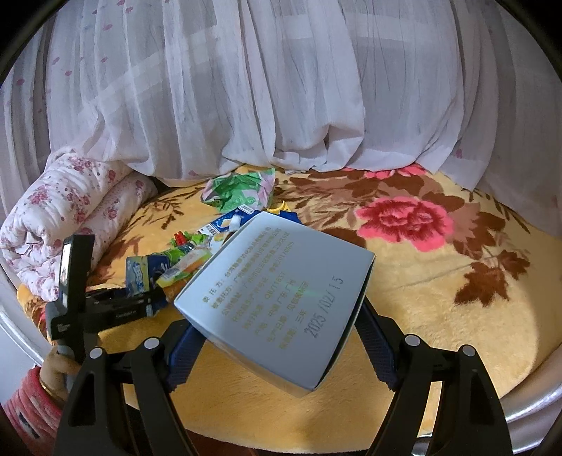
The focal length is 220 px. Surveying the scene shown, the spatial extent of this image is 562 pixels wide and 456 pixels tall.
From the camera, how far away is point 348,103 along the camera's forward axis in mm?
433

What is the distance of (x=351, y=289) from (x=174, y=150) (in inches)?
27.44

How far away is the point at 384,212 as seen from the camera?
38.6 cm

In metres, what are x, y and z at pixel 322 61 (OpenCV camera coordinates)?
(0.099, -0.451, 0.386)

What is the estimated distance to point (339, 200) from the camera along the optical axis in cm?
45.2

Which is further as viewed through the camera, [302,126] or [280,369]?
[302,126]

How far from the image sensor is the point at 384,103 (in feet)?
1.453

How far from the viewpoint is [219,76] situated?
437 millimetres

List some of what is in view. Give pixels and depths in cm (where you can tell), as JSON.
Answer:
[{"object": "grey carton", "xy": [281, 291], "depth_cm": 7.5}, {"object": "red sleeve", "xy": [25, 414]}]

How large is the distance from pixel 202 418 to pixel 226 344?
0.180m

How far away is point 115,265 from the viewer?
41.9 cm

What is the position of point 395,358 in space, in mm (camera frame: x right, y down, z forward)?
(40, 41, 62)

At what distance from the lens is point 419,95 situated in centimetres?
39.2

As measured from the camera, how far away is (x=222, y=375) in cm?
18.3

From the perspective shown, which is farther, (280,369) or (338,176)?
(338,176)

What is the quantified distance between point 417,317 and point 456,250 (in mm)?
178

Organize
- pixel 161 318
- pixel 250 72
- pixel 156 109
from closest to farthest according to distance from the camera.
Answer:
pixel 161 318 < pixel 250 72 < pixel 156 109

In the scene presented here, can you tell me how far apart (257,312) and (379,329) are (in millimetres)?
49
